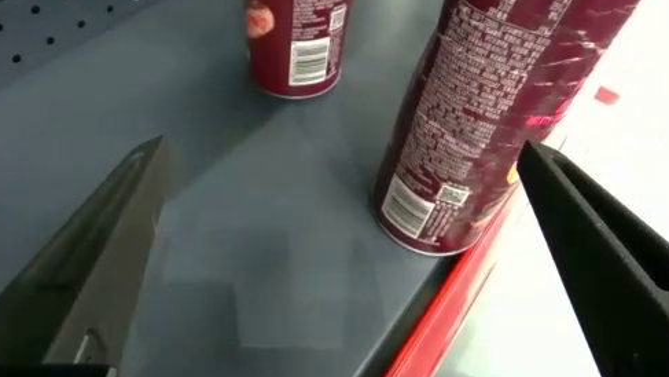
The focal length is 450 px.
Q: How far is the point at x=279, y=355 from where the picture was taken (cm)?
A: 20.0 centimeters
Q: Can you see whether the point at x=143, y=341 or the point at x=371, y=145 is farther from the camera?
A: the point at x=371, y=145
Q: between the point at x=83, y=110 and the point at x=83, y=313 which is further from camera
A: the point at x=83, y=110
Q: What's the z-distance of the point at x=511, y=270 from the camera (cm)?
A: 27.4 centimeters
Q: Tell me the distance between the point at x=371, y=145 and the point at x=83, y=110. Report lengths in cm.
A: 18.2 centimeters
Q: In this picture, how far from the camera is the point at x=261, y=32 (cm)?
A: 26.2 centimeters
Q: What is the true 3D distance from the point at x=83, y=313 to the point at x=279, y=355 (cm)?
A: 13.8 centimeters
